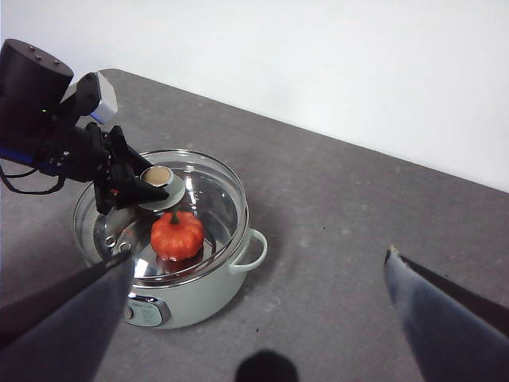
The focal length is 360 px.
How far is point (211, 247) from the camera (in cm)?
60.8
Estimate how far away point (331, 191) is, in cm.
76.7
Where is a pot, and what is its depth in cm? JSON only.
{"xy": [199, 298], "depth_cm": 48.1}
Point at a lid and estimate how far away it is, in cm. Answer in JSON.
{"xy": [211, 192], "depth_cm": 59.4}
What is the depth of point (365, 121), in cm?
83.9
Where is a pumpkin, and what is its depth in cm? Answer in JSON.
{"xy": [176, 235], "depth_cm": 53.8}
